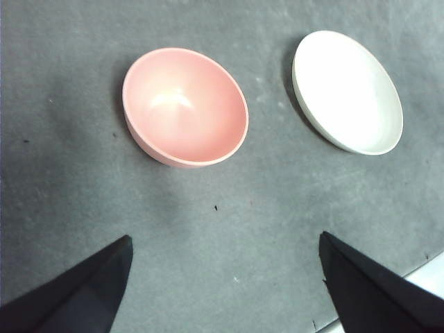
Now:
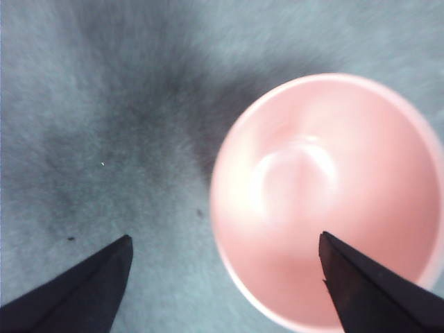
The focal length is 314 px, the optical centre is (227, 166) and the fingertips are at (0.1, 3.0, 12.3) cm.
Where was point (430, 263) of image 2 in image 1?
[239, 142]
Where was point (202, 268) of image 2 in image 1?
[116, 167]
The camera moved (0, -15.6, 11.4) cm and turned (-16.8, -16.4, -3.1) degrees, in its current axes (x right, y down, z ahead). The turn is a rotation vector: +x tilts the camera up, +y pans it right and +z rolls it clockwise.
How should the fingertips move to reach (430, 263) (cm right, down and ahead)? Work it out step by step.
Match in image 1: (239, 142)
Lens distortion: small
With the camera's turn undone = (239, 142) rotated by (16.8, 16.4, 3.1) degrees = (342, 43)
Disparity in y = 43 - 263 = -220 px
Pixels from centre = 43 - 166 = -123 px
Depth = (focal length × move down - pixels from centre × move ahead) / disparity = (314 × (-15.6) - (-123) × 11.4) / (-220) = (-4898.4 - (-1402.2)) / (-220) = -3496.2 / (-220) = 15.9 cm
Right of the camera = (x - centre x) × depth / focal length = (430 - 227) × 15.9 / 314 = 10.3 cm
Down from the camera = (y - centre y) × depth / focal length = (263 - 166) × 15.9 / 314 = 4.9 cm
From the fingertips = (right, down, depth) - fingertips = (10.3, 4.9, 15.9) - (0.1, 3.0, 12.3) = (10.2, 1.9, 3.6) cm
Between the fingers? no
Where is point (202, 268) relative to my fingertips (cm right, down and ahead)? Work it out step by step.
Match in image 1: (116, 167)
Lens distortion: small
With the camera's turn undone = (116, 167) rotated by (16.8, 16.4, 3.1) degrees = (211, 71)
Disparity in y = 71 - 268 = -197 px
Pixels from centre = 71 - 166 = -95 px
Depth = (focal length × move down - pixels from centre × move ahead) / disparity = (314 × (-15.6) - (-95) × 11.4) / (-197) = (-4898.4 - (-1083)) / (-197) = -3815.4 / (-197) = 19.4 cm
Right of the camera = (x - centre x) × depth / focal length = (202 - 227) × 19.4 / 314 = -1.5 cm
Down from the camera = (y - centre y) × depth / focal length = (268 - 166) × 19.4 / 314 = 6.3 cm
From the fingertips = (right, down, depth) - fingertips = (-1.5, 6.3, 19.4) - (0.1, 3.0, 12.3) = (-1.6, 3.3, 7.1) cm
Between the fingers? no
